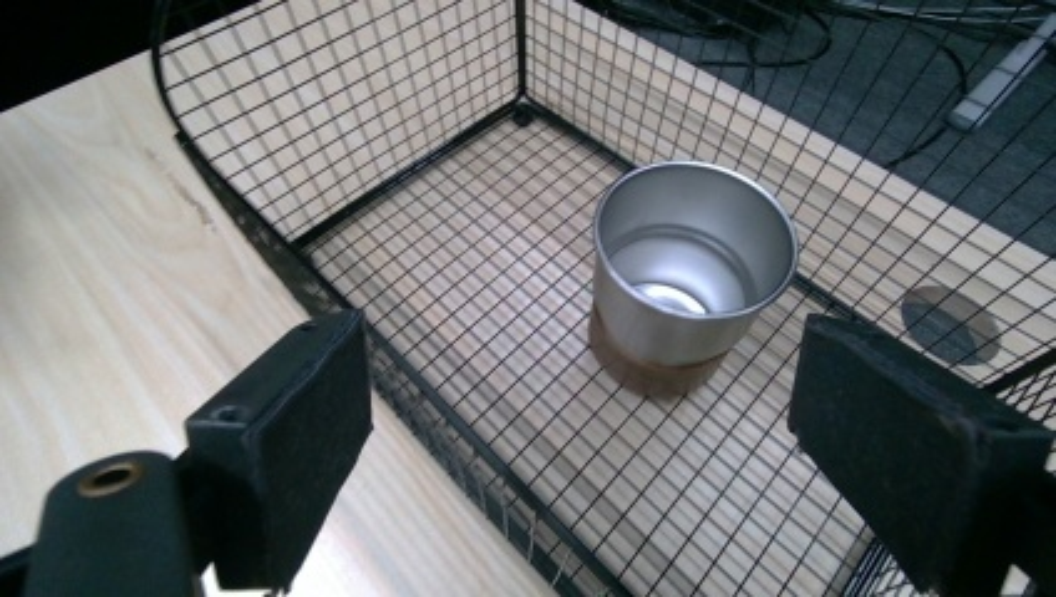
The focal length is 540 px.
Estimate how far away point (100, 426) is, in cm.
26.6
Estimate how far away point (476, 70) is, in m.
0.41
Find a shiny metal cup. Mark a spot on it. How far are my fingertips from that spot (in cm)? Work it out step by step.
Where the fingertips would meet: at (570, 329), depth ≈ 11.2 cm
Shiny metal cup: at (693, 232), depth ≈ 25.7 cm
Forward = object depth − fingertip depth = 25.7 − 11.2 = 14.5 cm
Right of the fingertips ≈ 7.0 cm
Down from the fingertips ≈ -3.8 cm
Straight-line distance = √(forward² + right² + down²) = √(14.5² + 7.0² + (-3.8)²) = 16.5 cm
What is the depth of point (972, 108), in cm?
129.6
